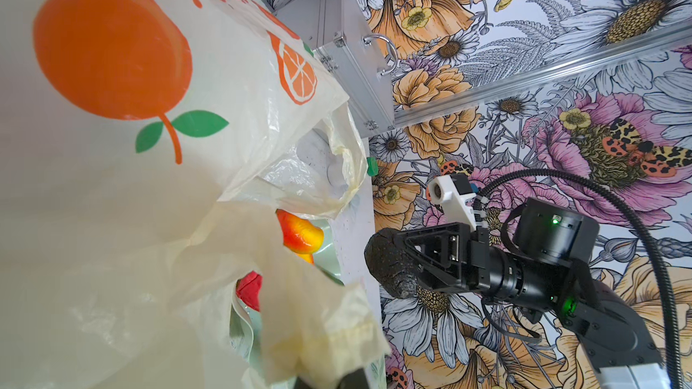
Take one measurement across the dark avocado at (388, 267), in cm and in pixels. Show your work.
Actual size ≈ 4.7 cm
Edge pixels: (372, 276), (409, 257)
Size in pixels = √((409 - 372)² + (276 - 257)²) = 42 px
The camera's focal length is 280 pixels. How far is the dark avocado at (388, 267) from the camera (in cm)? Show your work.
Distance = focal length × actual size / size in pixels = 280 × 4.7 / 42 = 31.3 cm
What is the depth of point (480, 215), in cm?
36.9
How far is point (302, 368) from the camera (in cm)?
7.2
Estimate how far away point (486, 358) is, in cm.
68.3
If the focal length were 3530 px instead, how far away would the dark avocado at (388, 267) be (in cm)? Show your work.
Distance = focal length × actual size / size in pixels = 3530 × 4.7 / 42 = 395.0 cm
